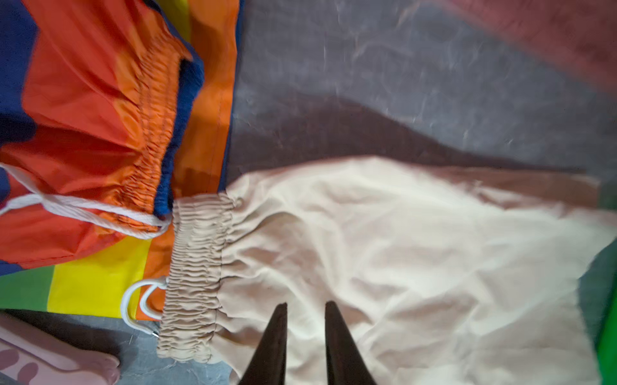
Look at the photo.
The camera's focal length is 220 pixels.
How far do I need to slide sideways to line up with the drawstring @ (61, 205)? (in m) Round it. Answer in JSON. Count left as positive.
Answer: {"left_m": 0.18}
Depth estimate for the drawstring @ (61, 205), please. (in m) Round it. Answer in JSON.
Answer: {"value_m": 0.16}
